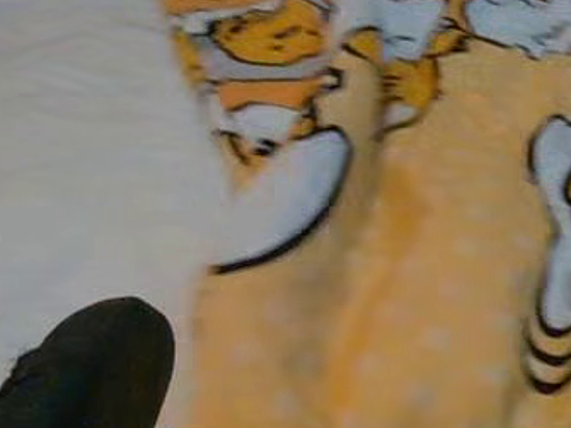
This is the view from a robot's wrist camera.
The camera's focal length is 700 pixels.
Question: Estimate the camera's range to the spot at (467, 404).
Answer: Depth: 26.6 centimeters.

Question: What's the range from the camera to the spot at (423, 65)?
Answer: Roughly 53.7 centimeters.

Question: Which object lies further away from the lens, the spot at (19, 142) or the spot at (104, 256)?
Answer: The spot at (19, 142) is the farther one.

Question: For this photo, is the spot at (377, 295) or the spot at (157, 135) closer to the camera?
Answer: The spot at (377, 295), it seems.

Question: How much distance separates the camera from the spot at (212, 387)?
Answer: About 28.0 centimeters from the camera.

